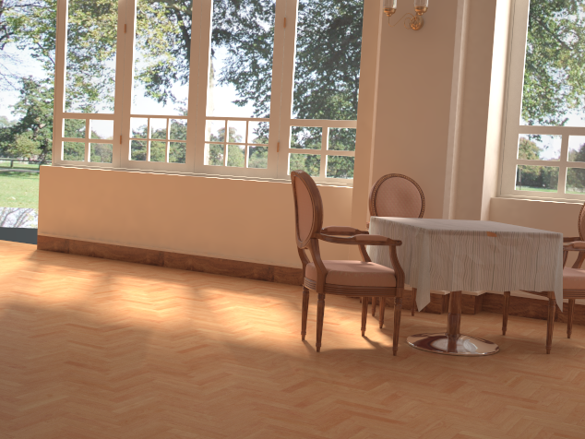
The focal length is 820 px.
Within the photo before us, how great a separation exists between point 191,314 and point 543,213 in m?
2.43

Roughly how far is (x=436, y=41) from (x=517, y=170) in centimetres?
108

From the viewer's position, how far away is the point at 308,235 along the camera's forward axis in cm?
418

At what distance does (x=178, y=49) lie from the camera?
7141 mm

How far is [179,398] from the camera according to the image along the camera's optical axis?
327 cm

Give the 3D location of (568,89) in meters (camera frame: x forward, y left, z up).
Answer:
(5.53, -1.87, 0.88)

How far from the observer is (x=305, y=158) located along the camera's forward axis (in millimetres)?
6555

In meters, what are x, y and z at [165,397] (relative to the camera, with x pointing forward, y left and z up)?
(3.28, 0.51, -0.71)

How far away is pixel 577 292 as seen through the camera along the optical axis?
14.6 feet

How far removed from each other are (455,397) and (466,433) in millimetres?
481

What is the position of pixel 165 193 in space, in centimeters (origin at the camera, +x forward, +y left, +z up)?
(706, 109, 23)

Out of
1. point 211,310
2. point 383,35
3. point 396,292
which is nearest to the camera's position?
point 396,292

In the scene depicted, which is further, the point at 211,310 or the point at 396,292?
the point at 211,310

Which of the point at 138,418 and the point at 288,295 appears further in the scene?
the point at 288,295

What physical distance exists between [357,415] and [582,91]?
3.30 m

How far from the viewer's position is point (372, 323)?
5.06 meters

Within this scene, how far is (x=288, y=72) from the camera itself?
260 inches

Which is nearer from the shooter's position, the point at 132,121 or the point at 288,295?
the point at 288,295

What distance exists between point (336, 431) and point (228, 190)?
3.96 m

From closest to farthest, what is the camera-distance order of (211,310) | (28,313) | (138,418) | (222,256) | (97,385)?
(138,418) < (97,385) < (28,313) < (211,310) < (222,256)

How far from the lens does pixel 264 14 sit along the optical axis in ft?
22.0

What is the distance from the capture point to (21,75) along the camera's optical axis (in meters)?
13.2

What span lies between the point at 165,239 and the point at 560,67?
3511 mm
